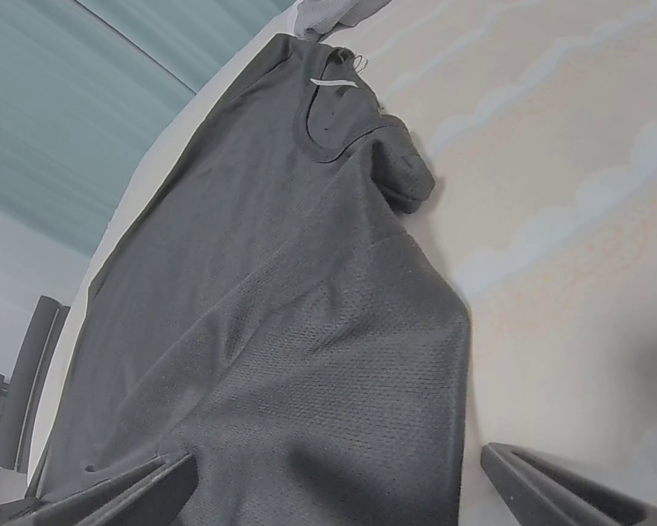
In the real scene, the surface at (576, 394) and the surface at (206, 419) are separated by 152 mm, point to point.
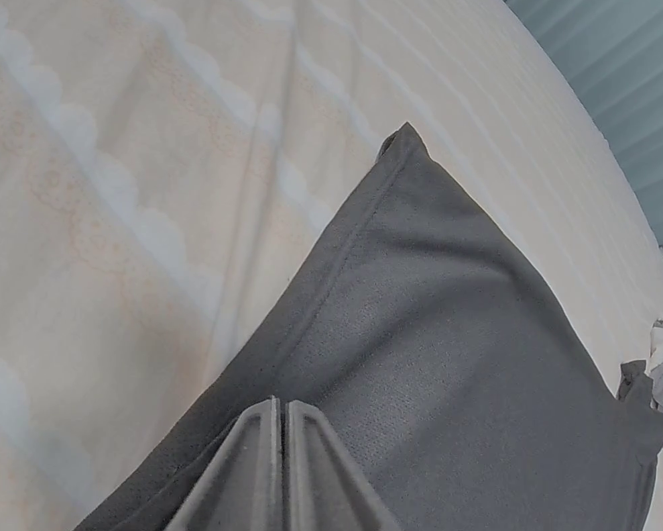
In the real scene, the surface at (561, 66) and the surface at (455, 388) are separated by 1524 mm, point to point.
